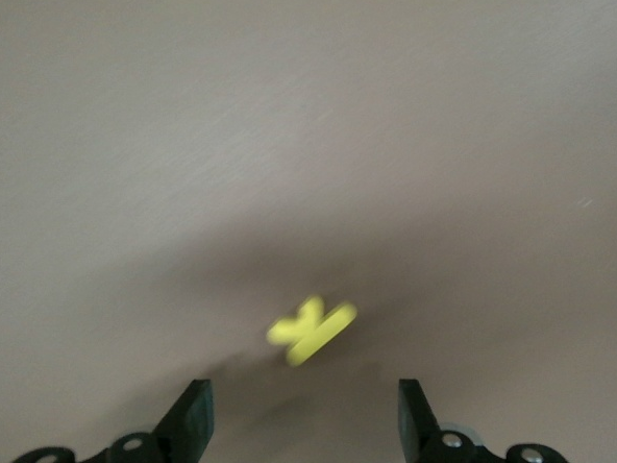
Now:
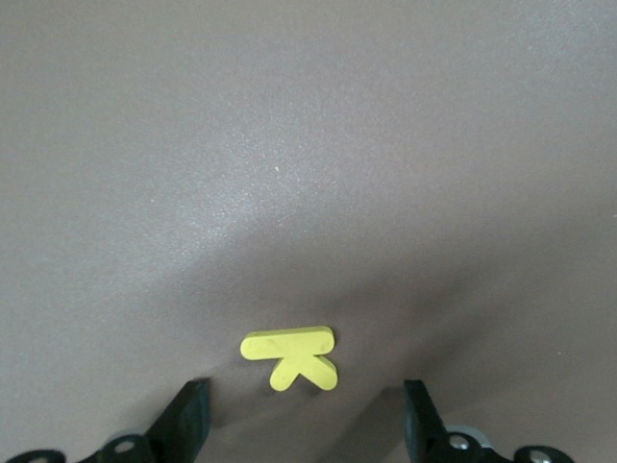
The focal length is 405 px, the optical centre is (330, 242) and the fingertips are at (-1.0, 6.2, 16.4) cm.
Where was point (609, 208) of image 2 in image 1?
[571, 194]
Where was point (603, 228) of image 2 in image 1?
[565, 210]
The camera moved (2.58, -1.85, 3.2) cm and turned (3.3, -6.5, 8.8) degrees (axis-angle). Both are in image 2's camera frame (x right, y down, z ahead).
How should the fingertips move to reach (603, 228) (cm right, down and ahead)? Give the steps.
In image 1: (565, 210)
Lens distortion: small
Without the rotation = (565, 210) rotated by (-3.3, 6.5, -8.8) degrees = (623, 190)
Parallax in y = 190 - 228 = -38 px
Pixels from centre = 190 - 242 = -52 px
Depth = (focal length * move down - pixels from centre * move ahead) / parallax = (405 * (-1.85) - (-52) * 3.2) / (-38) = (-749.25 - (-166.4)) / (-38) = -582.85 / (-38) = 15.3 cm
Right of the camera = (x - centre x) * depth / focal length = (603 - 330) * 15.3 / 405 = 10.3 cm
Down from the camera = (y - centre y) * depth / focal length = (228 - 242) * 15.3 / 405 = -0.5 cm
Offset = (right, down, depth) - fingertips = (10.3, -0.5, 15.3) - (-1.0, 6.2, 16.4) = (11.3, -6.7, -1.1) cm
Between the fingers? no
